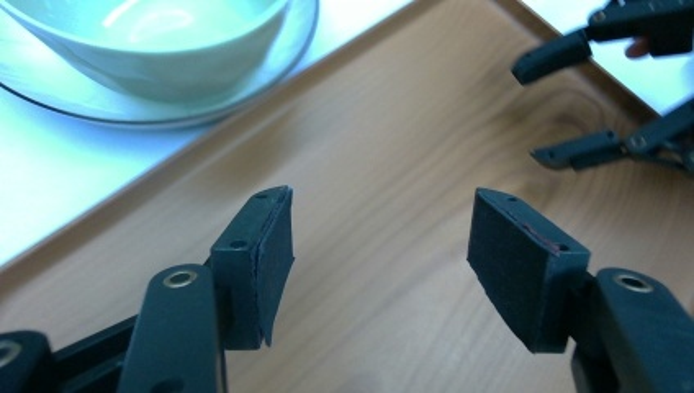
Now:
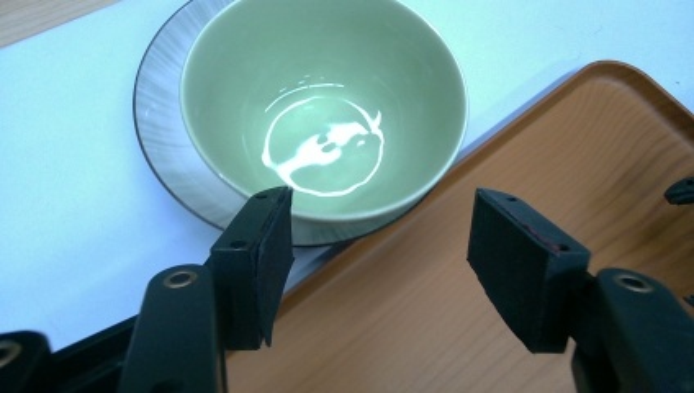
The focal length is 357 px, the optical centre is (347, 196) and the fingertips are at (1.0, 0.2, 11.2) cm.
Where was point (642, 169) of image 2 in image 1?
[505, 67]
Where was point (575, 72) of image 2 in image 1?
out of view
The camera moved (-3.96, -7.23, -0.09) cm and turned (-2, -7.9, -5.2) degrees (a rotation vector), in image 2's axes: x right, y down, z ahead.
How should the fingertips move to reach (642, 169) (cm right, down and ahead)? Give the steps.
Same point in image 1: (505, 67)
Lens distortion: small
Corrected for the turn = (505, 67) rotated by (2, 7.9, 5.2) degrees = (584, 61)
Shift in y = 61 - 169 = -108 px
Pixels from centre = 61 - 196 = -135 px
Depth = (focal length * move down - pixels from centre * move ahead) / shift = (357 * (-7.23) - (-135) * (-0.09)) / (-108) = (-2581.11 - 12.15) / (-108) = -2593.26 / (-108) = 24.0 cm
Right of the camera: about 20.1 cm
Down from the camera: about -1.9 cm
Offset = (right, down, depth) - fingertips = (20.1, -1.9, 24.0) - (1.0, 0.2, 11.2) = (19.1, -2.1, 12.8) cm
Between the fingers? no
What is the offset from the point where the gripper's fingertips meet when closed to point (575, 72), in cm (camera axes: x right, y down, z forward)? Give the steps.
Same point in image 1: out of view, so can't triangulate
Depth: about 24.2 cm
Right of the camera: about 15.7 cm
Down from the camera: about -8.5 cm
Offset = (right, down, depth) - fingertips = (15.7, -8.5, 24.2) - (1.0, 0.2, 11.2) = (14.7, -8.7, 13.0) cm
Between the fingers? no
